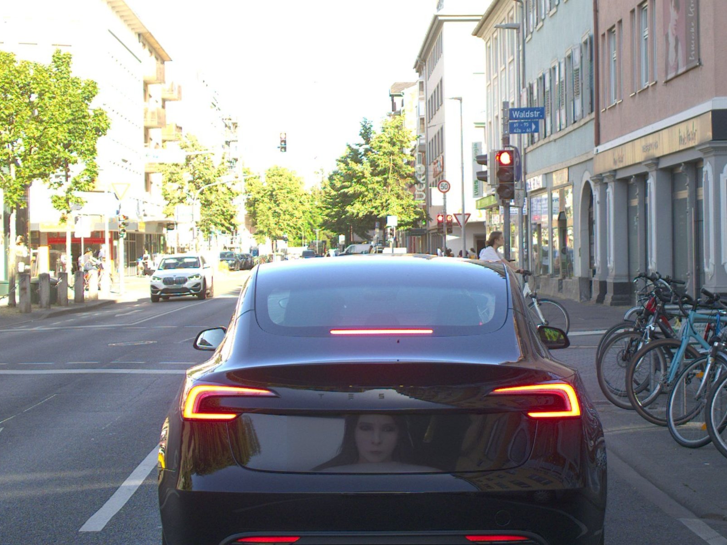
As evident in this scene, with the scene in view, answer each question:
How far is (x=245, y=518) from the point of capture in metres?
5.81

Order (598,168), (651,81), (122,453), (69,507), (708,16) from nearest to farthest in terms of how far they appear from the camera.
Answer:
(69,507)
(122,453)
(708,16)
(651,81)
(598,168)

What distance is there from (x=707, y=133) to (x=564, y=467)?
23.8 metres

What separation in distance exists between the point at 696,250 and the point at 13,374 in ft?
57.3

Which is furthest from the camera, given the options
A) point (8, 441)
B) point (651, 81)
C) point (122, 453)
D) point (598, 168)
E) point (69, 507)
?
point (598, 168)

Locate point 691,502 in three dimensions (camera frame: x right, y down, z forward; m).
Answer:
(1.91, 1.34, 9.07)

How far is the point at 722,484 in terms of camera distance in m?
9.77

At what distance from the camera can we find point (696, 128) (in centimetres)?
2962

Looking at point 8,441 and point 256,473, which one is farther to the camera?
point 8,441

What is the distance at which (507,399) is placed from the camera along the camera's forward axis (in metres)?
5.78

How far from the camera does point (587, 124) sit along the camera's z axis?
43572 millimetres

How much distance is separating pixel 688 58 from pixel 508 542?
25851mm

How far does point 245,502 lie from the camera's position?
5.79m

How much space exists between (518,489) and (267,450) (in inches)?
37.3

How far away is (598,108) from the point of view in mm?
41995

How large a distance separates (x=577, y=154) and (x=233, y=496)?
134 feet

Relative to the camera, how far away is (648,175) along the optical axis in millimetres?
35088

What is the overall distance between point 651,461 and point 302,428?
18.1 feet

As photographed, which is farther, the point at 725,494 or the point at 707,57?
the point at 707,57

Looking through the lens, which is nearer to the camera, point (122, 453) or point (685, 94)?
point (122, 453)

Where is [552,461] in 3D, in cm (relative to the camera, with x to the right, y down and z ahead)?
(70, 70, 578)

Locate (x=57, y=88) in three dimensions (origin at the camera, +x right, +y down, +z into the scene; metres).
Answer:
(-8.74, -5.23, 44.57)

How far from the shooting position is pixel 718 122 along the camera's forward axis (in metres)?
27.9
